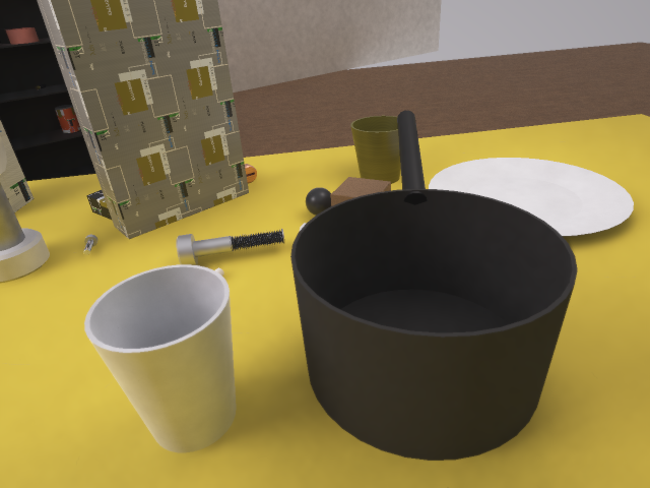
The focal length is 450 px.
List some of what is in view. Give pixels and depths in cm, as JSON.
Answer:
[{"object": "cup", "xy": [177, 371], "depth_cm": 27.5}, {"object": "plate", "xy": [543, 191], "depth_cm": 64.9}, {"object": "ball", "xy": [318, 200], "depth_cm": 61.2}, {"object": "pot", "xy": [430, 288], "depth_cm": 46.5}]

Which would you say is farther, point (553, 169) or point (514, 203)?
point (553, 169)

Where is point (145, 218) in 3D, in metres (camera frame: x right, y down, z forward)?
(-0.246, -0.036, 0.618)

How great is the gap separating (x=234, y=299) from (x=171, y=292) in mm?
143

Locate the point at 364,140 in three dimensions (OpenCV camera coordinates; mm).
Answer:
(59, -155, 677)

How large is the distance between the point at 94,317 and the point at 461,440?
0.254 meters

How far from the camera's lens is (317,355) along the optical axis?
0.320 metres

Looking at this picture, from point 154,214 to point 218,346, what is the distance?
0.387m

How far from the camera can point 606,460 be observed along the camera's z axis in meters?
0.301

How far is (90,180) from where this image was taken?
818 millimetres

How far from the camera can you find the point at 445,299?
45.2 cm

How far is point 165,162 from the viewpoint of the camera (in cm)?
61.0

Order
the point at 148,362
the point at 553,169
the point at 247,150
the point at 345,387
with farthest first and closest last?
the point at 247,150, the point at 553,169, the point at 345,387, the point at 148,362

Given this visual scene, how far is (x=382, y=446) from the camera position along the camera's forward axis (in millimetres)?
315

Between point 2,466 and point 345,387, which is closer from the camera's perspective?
point 345,387

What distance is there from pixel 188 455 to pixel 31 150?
2.149 meters

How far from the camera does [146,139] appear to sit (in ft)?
1.913

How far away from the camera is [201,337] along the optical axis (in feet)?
0.897
